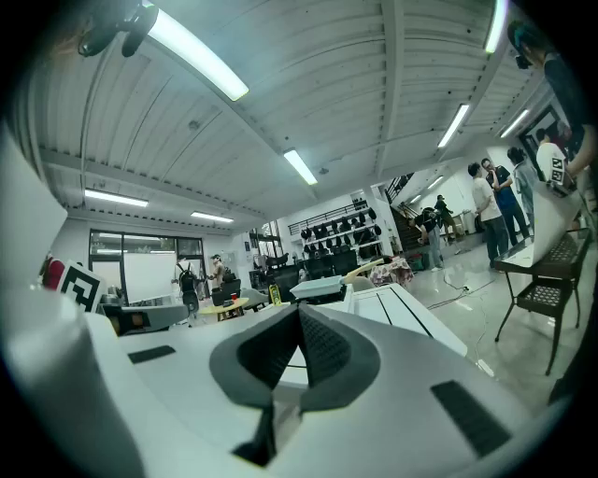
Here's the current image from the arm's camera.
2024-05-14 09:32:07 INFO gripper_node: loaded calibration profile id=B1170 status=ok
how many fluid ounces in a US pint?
16 fluid ounces

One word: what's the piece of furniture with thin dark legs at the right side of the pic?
Chair

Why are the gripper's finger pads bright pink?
They're not pink, they're black.

Is the point @ [319, 288] less than 0.9 meters out from the lens? Reply YES or NO.
YES.

Say how far the spot at [352, 161] is from the spot at [406, 142]. Measure in m.
Roughly 1.34 meters.

Need depth of the spot at [301, 174] from the camera. Measure in m.
It's roughly 2.39 meters from the lens.

Any idea how far the spot at [301, 174] is from the point @ [319, 288]? Measure in m.
About 2.31 meters apart.

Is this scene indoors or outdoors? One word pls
Indoors

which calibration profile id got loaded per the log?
The log shows calibration profile B1170 was loaded.

